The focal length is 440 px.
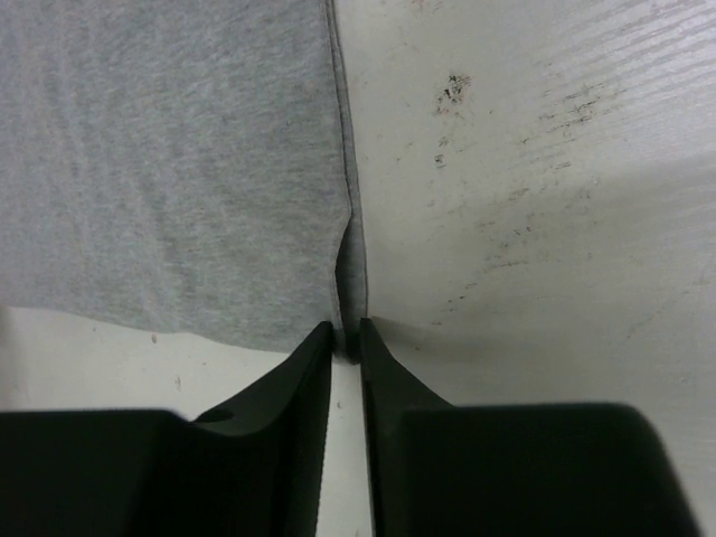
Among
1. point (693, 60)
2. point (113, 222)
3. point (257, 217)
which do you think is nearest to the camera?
point (693, 60)

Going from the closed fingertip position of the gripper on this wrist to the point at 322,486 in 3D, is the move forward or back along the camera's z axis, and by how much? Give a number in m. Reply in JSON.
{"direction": "forward", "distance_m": 0.034}

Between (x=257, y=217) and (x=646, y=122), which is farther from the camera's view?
(x=257, y=217)

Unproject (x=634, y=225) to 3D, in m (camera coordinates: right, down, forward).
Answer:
(0.063, -0.011, 0.100)

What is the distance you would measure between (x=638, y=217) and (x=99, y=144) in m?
0.23

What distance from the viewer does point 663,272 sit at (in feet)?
0.33

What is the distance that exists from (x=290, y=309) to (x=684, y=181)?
12.4 centimetres

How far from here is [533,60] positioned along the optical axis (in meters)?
0.10

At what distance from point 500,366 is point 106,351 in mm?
245

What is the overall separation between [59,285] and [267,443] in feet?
0.95

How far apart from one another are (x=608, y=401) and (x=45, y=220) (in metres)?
0.31

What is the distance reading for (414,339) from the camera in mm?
141

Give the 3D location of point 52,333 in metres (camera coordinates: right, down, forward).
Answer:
(-0.222, 0.044, 0.314)

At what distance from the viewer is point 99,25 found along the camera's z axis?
19.5 cm

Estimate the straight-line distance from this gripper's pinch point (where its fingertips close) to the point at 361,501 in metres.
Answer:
0.08

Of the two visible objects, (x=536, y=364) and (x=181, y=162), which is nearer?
(x=536, y=364)

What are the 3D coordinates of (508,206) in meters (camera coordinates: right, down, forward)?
(0.039, -0.017, 0.115)

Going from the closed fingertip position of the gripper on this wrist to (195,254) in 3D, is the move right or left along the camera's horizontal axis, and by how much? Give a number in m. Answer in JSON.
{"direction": "left", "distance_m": 0.066}

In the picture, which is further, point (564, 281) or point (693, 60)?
point (564, 281)

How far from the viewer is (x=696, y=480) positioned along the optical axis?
105 millimetres

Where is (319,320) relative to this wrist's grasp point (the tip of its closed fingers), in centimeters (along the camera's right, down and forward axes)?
(-1.0, -0.2, 1.1)

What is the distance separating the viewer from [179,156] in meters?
0.18

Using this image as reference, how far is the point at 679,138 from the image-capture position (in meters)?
0.09

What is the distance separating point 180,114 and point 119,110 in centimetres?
4.7

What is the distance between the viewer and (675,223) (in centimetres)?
9.6

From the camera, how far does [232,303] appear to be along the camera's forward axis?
0.18 m

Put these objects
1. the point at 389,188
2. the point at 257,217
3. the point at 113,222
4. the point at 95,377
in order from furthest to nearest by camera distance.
the point at 95,377 > the point at 113,222 > the point at 257,217 > the point at 389,188
